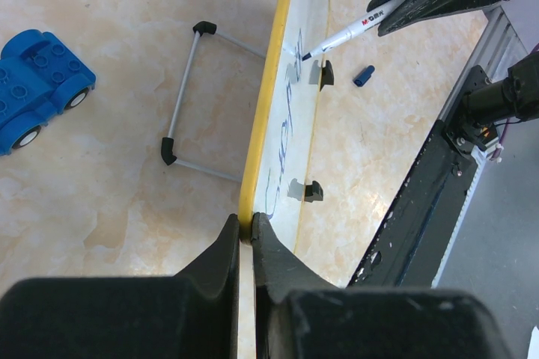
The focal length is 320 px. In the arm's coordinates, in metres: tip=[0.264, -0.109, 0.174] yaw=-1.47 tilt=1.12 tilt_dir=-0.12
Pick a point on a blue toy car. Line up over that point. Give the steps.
Blue toy car: at (3, 99)
Going straight down, the gripper lands at: (170, 233)
Offset right in the picture ~ -0.128 m
Offset up in the picture ~ 0.085 m
Picture right, in the arm's axes = (cos(yaw), sin(yaw)) = (cos(-1.47), sin(-1.47)) = (0.101, -0.995)
Picture up, in the arm's axes = (-sin(yaw), cos(yaw)) = (0.995, 0.101)
Move = offset right * picture right + offset up * picture up = -0.128 * (0.101, -0.995) + 0.085 * (0.995, 0.101) = (0.072, 0.136) m
New position = tip + move = (0.264, -0.109) + (0.072, 0.136) = (0.336, 0.027) m
Distance to move = sqrt(0.072**2 + 0.136**2) = 0.154 m
Lined up before moving (within 0.02 m)? 0.154 >= 0.02, so no
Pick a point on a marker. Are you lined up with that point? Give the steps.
Marker: at (373, 18)
Going straight down, the gripper lands at: (170, 233)
Offset right in the picture ~ 0.092 m
Offset up in the picture ~ 0.138 m
Picture right, in the arm's axes = (cos(yaw), sin(yaw)) = (cos(-1.47), sin(-1.47)) = (0.101, -0.995)
Picture up, in the arm's axes = (-sin(yaw), cos(yaw)) = (0.995, 0.101)
Move = offset right * picture right + offset up * picture up = 0.092 * (0.101, -0.995) + 0.138 * (0.995, 0.101) = (0.147, -0.078) m
New position = tip + move = (0.264, -0.109) + (0.147, -0.078) = (0.411, -0.187) m
Distance to move = sqrt(0.147**2 + (-0.078)**2) = 0.166 m
Lined up (within 0.02 m)? 0.166 >= 0.02, so no
